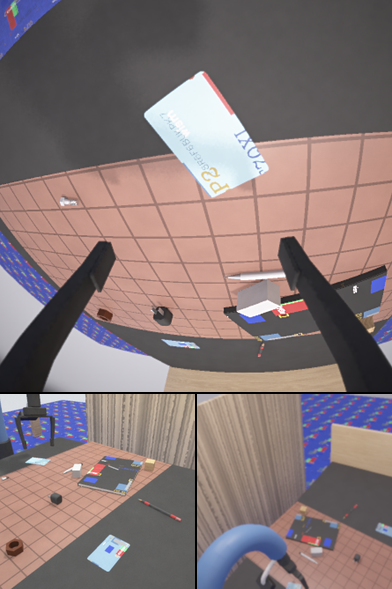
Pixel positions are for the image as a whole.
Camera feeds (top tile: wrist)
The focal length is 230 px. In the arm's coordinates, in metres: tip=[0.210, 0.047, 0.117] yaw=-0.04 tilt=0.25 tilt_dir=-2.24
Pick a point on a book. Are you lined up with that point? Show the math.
Book: pixel (299, 319)
Spot straight below the gripper: (209, 183)
Error right in the picture ≈ 0.136 m
Error up in the picture ≈ -0.242 m
Picture right, in the arm's axes = (cos(yaw), sin(yaw)) = (cos(-0.04), sin(-0.04)) = (0.999, -0.040)
Picture up, in the arm's axes = (-sin(yaw), cos(yaw)) = (0.040, 0.999)
Move = error right × picture right + error up × picture up = 0.136 × (0.999, -0.040) + (-0.242) × (0.040, 0.999) = (0.126, -0.247) m
New position = tip + move = (0.210, 0.047) + (0.126, -0.247) = (0.336, -0.200) m
Length of the move = √(0.126² + (-0.247)²) = 0.277 m
Lined up (within 0.02 m)? 0.277 ≥ 0.02, so no
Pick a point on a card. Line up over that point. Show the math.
Card: pixel (206, 136)
Spot straight below the gripper: (209, 183)
Error right in the picture ≈ -0.001 m
Error up in the picture ≈ 0.040 m
Picture right, in the arm's axes = (cos(yaw), sin(yaw)) = (cos(-0.04), sin(-0.04)) = (0.999, -0.040)
Picture up, in the arm's axes = (-sin(yaw), cos(yaw)) = (0.040, 0.999)
Move = error right × picture right + error up × picture up = -0.001 × (0.999, -0.040) + 0.040 × (0.040, 0.999) = (0.001, 0.040) m
New position = tip + move = (0.210, 0.047) + (0.001, 0.040) = (0.211, 0.087) m
Length of the move = √(0.001² + 0.040²) = 0.040 m
Lined up to begin with (within 0.02 m)? 0.040 ≥ 0.02, so no
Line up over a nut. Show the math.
Nut: pixel (106, 314)
Spot straight below the gripper: (209, 183)
Error right in the picture ≈ -0.228 m
Error up in the picture ≈ -0.345 m
Picture right, in the arm's axes = (cos(yaw), sin(yaw)) = (cos(-0.04), sin(-0.04)) = (0.999, -0.040)
Picture up, in the arm's axes = (-sin(yaw), cos(yaw)) = (0.040, 0.999)
Move = error right × picture right + error up × picture up = -0.228 × (0.999, -0.040) + (-0.345) × (0.040, 0.999) = (-0.242, -0.336) m
New position = tip + move = (0.210, 0.047) + (-0.242, -0.336) = (-0.032, -0.289) m
Length of the move = √((-0.242)² + (-0.336)²) = 0.414 m
Lined up to begin with (within 0.02 m)? 0.414 ≥ 0.02, so no
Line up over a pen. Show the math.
Pen: pixel (258, 275)
Spot straight below the gripper: (209, 183)
Error right in the picture ≈ 0.053 m
Error up in the picture ≈ -0.117 m
Picture right, in the arm's axes = (cos(yaw), sin(yaw)) = (cos(-0.04), sin(-0.04)) = (0.999, -0.040)
Picture up, in the arm's axes = (-sin(yaw), cos(yaw)) = (0.040, 0.999)
Move = error right × picture right + error up × picture up = 0.053 × (0.999, -0.040) + (-0.117) × (0.040, 0.999) = (0.048, -0.119) m
New position = tip + move = (0.210, 0.047) + (0.048, -0.119) = (0.258, -0.072) m
Length of the move = √(0.048² + (-0.119)²) = 0.128 m
Lined up to begin with (within 0.02 m)? 0.128 ≥ 0.02, so no
